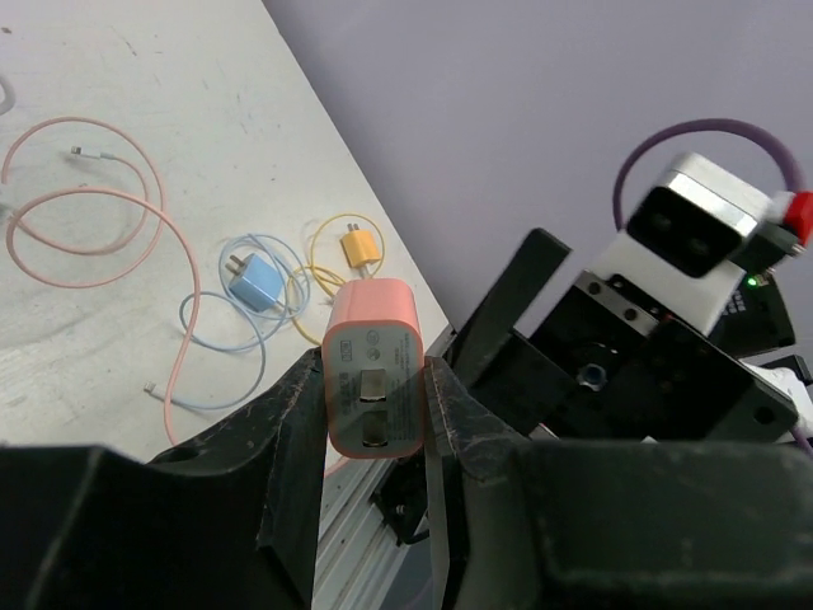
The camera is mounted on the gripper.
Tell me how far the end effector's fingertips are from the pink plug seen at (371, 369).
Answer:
17 millimetres
